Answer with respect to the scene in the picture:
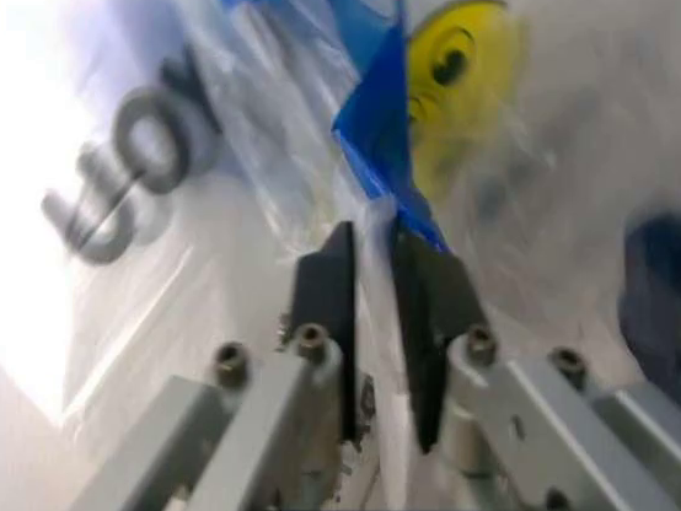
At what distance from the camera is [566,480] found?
6.6 cm

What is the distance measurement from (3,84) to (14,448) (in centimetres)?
13.8

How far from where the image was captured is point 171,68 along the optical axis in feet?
0.549

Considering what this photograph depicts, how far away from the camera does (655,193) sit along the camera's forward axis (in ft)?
0.780

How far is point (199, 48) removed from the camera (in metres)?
0.167

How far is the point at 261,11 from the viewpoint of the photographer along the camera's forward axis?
6.61 inches

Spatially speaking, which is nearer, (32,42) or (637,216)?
(32,42)

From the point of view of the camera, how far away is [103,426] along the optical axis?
0.720 ft

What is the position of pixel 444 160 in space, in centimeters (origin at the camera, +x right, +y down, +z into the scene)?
(5.8, -4.0, 22.3)

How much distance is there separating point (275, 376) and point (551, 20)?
8.20 inches

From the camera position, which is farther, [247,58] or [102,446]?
[102,446]

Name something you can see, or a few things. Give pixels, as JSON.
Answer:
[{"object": "film", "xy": [376, 161]}]

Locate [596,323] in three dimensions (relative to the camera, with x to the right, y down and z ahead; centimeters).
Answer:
(16.3, 3.2, 25.5)

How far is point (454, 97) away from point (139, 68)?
153mm

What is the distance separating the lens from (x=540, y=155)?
0.756 feet

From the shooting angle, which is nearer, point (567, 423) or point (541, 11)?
point (567, 423)

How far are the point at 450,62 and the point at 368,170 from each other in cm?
9.7

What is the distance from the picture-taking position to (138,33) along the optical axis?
16.1 centimetres
